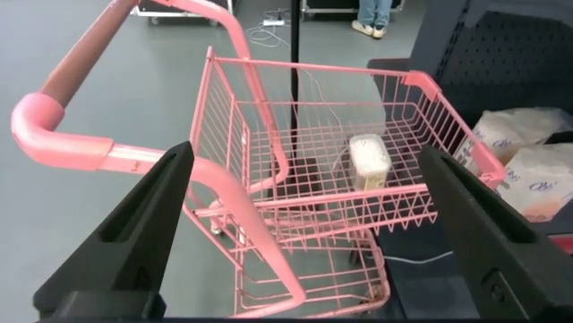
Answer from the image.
Q: quick q: the surface at x=260, y=53 farther from cam than the surface at x=372, y=94? Return a boolean.
A: true
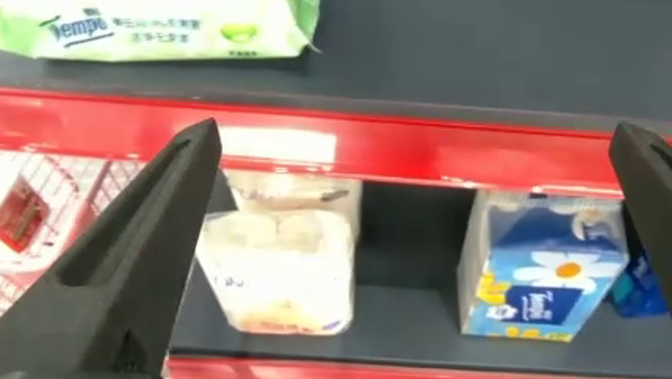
Q: quick q: the surface at x=370, y=44 farther from cam than the surface at x=257, y=303? Return a boolean.
A: false
